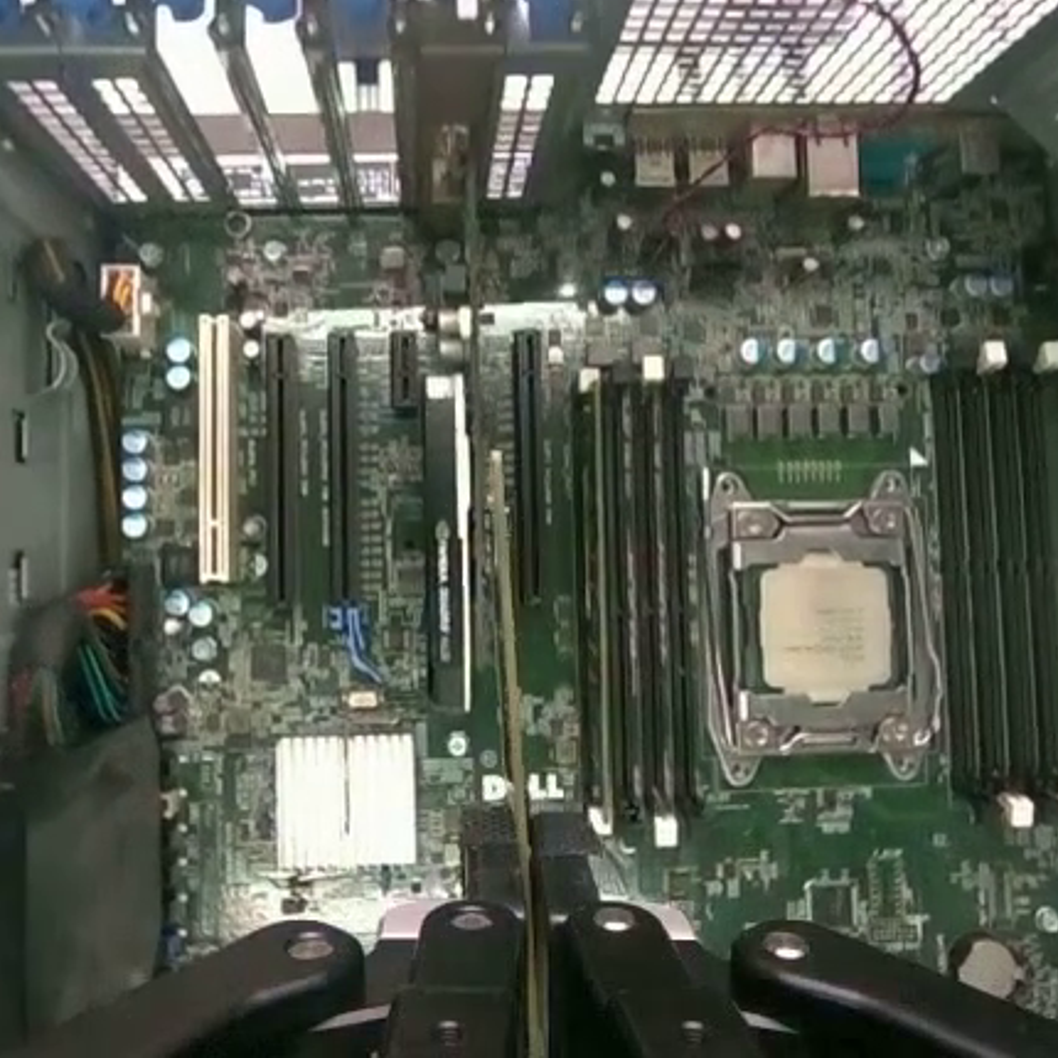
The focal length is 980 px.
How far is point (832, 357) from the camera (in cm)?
32.5
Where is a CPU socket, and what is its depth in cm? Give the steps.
Position in the image: (823, 663)
Opposite edges: (824, 503), (824, 751)
Apparent span = 751 − 503 = 248 px
True span ≈ 8.2 cm
Depth = focal length × true span / apparent span = 980 × 8.2 / 248 = 32.4 cm
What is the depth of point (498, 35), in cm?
22.3
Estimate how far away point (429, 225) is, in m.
0.331
